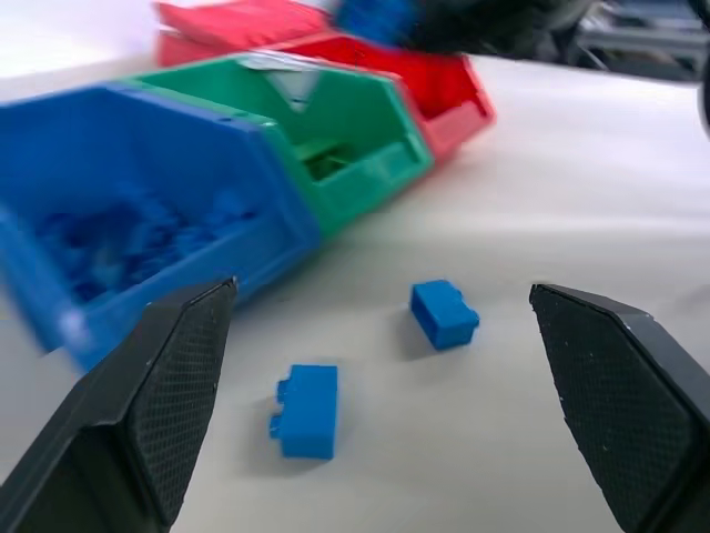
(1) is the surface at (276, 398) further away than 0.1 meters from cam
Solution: Yes.
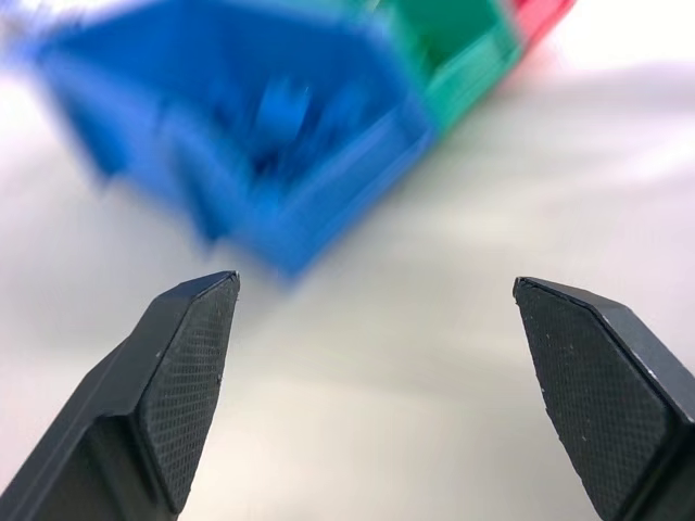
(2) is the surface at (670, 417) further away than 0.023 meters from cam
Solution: Yes.
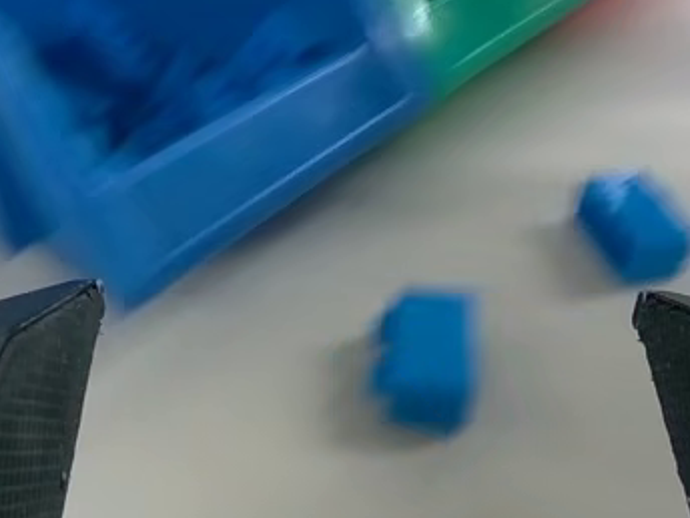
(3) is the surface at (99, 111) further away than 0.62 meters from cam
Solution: No.
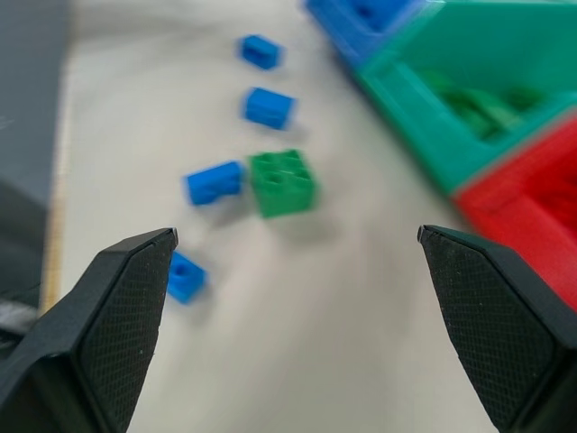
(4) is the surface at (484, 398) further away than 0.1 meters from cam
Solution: No.
